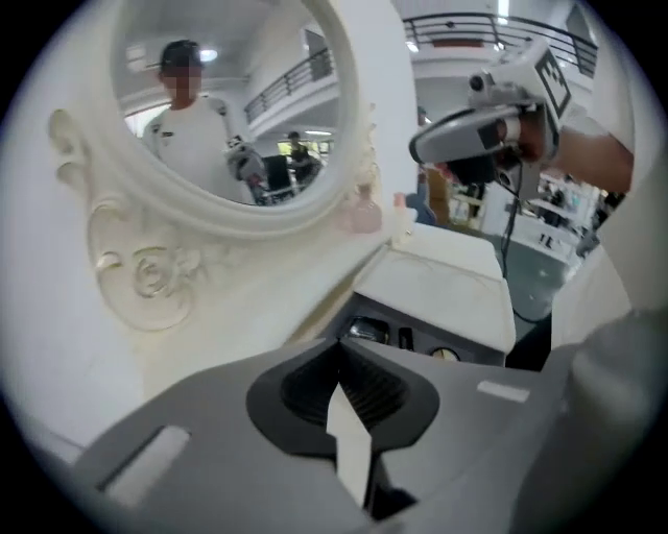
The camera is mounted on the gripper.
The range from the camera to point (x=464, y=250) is 39 centimeters.
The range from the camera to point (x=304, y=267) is 28 centimeters.
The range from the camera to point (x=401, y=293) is 22 centimeters.
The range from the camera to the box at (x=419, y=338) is 22 centimeters.
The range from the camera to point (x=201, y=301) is 19 centimeters.
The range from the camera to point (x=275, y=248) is 27 centimeters.
